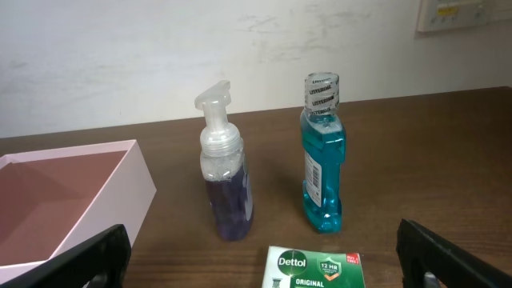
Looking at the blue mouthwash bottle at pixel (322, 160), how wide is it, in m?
0.039

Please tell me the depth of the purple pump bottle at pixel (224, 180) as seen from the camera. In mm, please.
257

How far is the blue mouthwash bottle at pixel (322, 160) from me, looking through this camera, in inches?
9.6

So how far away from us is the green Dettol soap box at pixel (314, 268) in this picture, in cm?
23.1

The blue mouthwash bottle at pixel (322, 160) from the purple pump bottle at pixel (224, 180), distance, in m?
0.096

